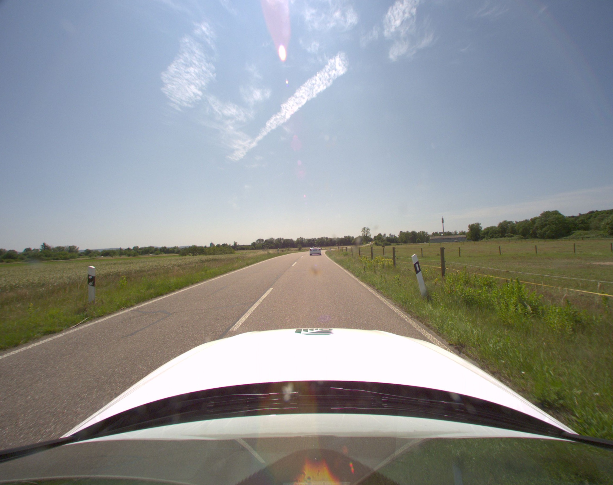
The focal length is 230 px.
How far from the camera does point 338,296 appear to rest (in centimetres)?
657

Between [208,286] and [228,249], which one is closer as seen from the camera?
[208,286]

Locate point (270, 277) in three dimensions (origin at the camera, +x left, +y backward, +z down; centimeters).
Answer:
(189, -1089, 169)

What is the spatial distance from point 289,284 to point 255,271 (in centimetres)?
512

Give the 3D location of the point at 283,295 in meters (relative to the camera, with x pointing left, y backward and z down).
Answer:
(0.82, -6.83, 1.60)

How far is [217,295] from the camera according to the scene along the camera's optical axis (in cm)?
711

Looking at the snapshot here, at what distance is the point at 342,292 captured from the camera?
7108 millimetres

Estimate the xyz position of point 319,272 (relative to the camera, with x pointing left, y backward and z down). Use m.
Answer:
(-0.46, -12.09, 1.66)

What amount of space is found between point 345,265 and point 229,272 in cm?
706

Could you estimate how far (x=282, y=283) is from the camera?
8.92 meters

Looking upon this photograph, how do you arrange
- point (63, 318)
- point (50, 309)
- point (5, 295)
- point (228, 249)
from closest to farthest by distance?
point (63, 318)
point (50, 309)
point (5, 295)
point (228, 249)

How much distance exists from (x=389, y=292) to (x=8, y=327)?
809 cm

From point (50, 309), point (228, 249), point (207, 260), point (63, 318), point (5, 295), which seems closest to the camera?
point (63, 318)

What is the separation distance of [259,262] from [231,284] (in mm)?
11199

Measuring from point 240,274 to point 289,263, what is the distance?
6963 millimetres

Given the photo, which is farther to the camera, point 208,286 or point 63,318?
point 208,286

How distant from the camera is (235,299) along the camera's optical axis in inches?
251

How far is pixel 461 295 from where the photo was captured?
4986 mm

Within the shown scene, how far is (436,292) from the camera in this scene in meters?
5.59

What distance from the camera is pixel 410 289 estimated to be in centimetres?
634

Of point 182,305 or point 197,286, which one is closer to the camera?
point 182,305

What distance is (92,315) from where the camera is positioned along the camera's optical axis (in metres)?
5.14

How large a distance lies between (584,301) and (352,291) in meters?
5.31
